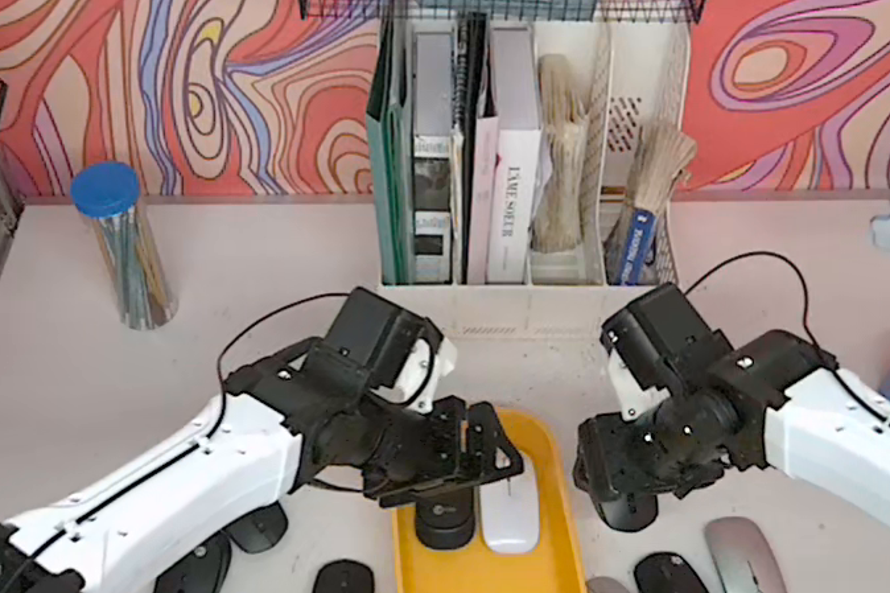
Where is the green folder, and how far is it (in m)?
(391, 123), 0.883 m
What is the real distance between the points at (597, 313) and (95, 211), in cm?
53.1
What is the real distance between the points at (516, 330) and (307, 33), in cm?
41.1
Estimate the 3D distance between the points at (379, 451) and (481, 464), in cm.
8.2
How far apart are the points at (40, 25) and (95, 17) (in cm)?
6.5
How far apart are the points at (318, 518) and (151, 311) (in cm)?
31.6
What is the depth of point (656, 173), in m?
0.980
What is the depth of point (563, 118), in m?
1.039
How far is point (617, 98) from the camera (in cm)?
114.5
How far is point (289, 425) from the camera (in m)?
0.598
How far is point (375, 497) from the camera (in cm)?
77.7
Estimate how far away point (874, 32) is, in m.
1.097
